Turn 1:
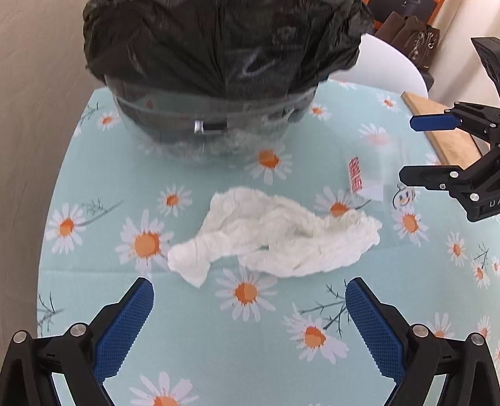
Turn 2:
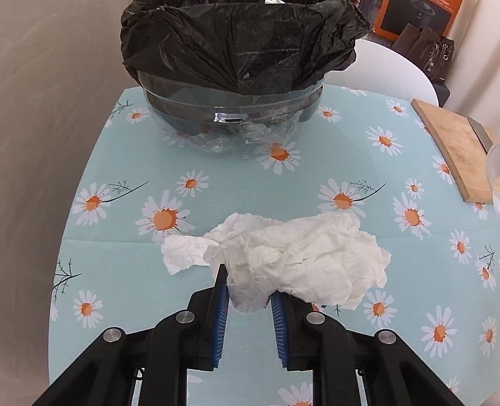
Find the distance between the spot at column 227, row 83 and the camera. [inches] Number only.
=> 7.0
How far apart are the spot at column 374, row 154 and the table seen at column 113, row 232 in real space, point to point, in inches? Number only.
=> 14.1
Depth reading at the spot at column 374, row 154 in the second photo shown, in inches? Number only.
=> 12.3
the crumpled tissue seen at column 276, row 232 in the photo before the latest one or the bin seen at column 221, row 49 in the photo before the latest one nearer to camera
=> bin
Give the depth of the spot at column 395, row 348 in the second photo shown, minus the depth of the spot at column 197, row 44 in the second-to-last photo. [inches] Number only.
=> -2.3
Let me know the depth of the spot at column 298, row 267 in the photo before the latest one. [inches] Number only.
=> 7.5
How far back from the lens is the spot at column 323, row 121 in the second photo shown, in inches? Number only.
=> 13.4
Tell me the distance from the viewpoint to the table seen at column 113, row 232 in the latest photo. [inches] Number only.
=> 9.2
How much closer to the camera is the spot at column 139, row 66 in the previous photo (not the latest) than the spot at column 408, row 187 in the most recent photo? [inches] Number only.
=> 6.4
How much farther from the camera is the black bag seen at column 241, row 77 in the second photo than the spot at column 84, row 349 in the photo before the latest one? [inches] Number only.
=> 4.8
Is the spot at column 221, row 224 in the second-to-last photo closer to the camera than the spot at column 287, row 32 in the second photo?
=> no
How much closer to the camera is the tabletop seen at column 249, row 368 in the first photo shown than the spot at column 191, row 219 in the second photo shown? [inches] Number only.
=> 3.1
